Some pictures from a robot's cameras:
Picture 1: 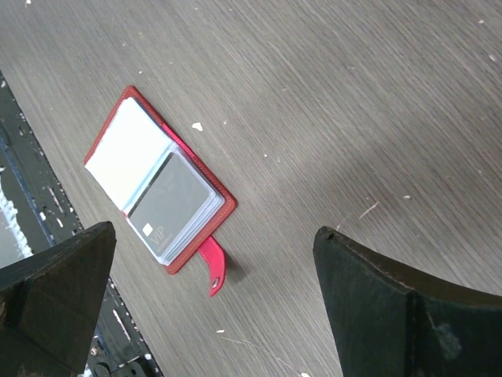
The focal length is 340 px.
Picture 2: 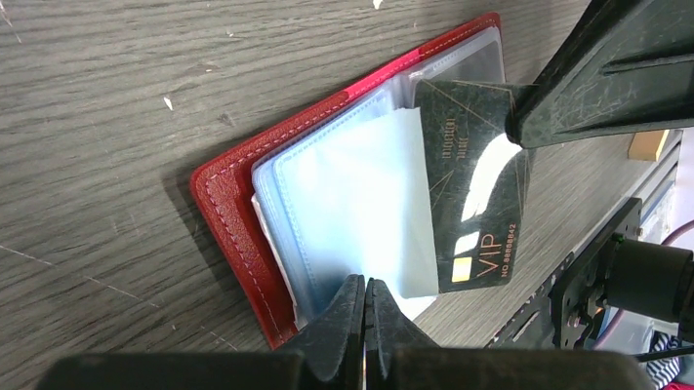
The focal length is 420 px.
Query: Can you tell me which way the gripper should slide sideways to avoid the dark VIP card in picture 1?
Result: right
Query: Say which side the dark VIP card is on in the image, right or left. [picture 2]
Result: right
